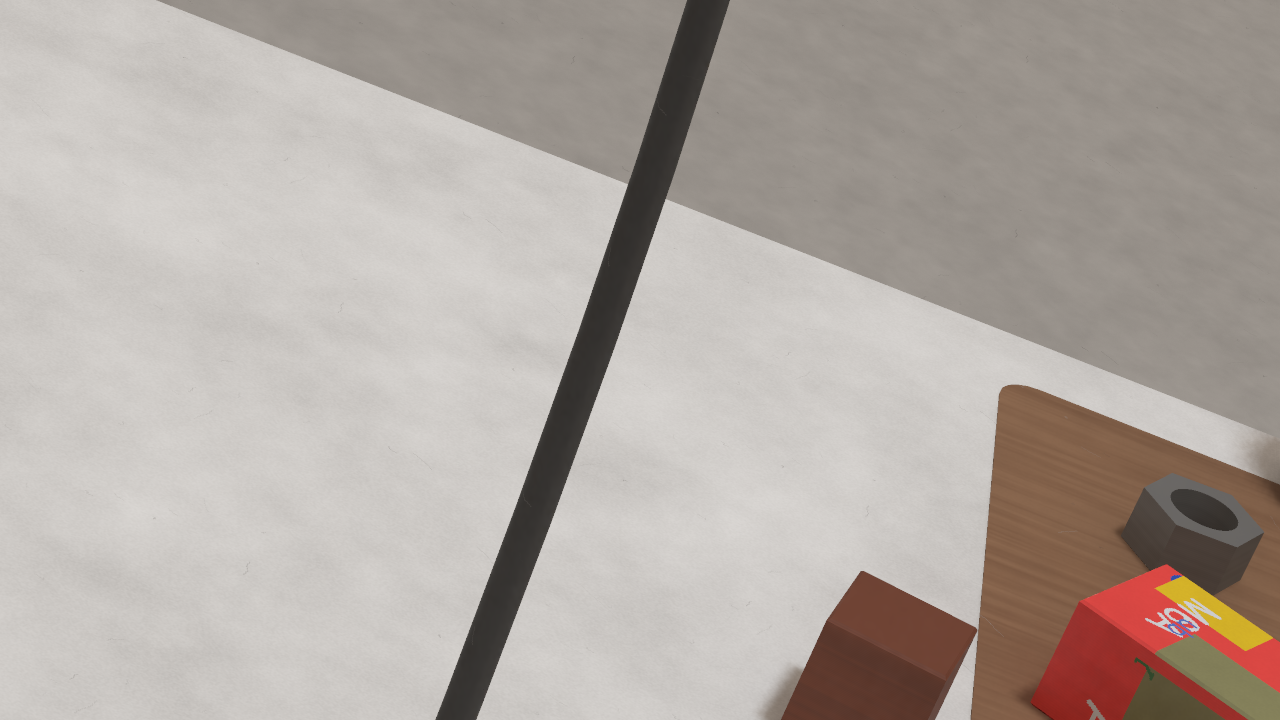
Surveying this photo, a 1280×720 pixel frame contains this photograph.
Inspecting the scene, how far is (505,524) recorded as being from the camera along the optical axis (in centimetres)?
127.3

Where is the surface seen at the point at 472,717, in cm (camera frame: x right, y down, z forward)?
(-3.1, 6.6, 90.9)

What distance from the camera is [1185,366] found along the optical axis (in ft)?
12.955

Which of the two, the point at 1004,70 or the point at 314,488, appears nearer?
the point at 314,488

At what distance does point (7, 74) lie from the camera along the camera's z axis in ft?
4.574

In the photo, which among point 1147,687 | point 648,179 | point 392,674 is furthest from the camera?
point 1147,687

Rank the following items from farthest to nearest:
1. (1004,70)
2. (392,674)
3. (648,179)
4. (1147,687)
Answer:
(1004,70), (1147,687), (392,674), (648,179)

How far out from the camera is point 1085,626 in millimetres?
1278

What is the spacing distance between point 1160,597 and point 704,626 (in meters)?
0.124

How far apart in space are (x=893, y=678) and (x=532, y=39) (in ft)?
9.309

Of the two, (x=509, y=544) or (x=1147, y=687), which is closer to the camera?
(x=509, y=544)

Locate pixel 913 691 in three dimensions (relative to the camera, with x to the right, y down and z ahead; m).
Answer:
(0.068, 0.082, 1.221)

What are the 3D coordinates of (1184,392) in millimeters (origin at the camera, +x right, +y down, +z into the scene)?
(432, 26, 3904)

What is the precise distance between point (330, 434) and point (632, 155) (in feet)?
8.639

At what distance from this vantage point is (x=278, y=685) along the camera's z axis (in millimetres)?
1163

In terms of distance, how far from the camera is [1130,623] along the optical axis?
127.6 cm

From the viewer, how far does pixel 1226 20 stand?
15.403 ft

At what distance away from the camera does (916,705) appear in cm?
122.2

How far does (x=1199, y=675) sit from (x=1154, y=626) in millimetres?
21

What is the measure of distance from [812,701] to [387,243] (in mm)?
230

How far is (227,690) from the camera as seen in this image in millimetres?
1153

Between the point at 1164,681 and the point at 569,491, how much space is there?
16.5 centimetres

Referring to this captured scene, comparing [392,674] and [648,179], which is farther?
[392,674]
